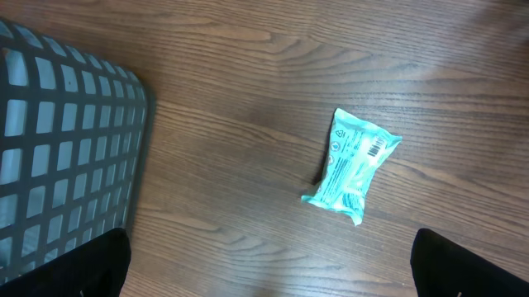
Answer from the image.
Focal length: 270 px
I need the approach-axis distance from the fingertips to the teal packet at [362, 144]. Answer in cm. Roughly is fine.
Close to 23 centimetres.
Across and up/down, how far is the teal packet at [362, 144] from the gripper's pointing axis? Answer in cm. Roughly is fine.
Move the gripper 12 centimetres right and 7 centimetres down.
